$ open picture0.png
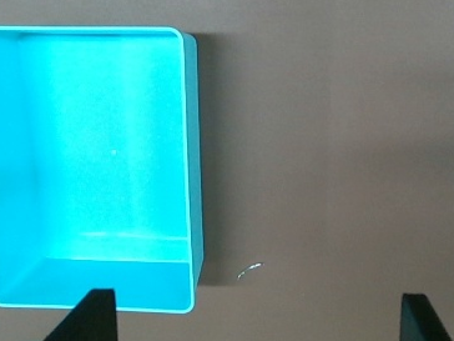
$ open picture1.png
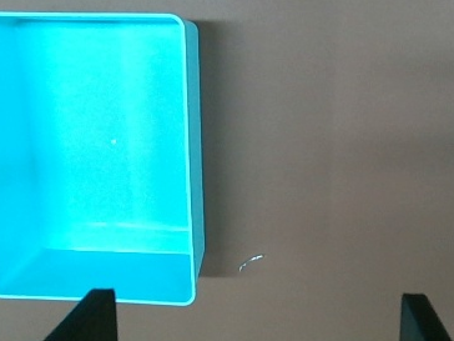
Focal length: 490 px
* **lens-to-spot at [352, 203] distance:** 23.9 inches.
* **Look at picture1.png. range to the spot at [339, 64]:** 21.8 inches.
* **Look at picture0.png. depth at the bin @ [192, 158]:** 22.7 inches.
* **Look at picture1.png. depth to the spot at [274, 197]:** 24.4 inches.
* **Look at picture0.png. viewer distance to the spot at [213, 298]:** 26.9 inches.
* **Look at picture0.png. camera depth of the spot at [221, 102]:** 23.6 inches.
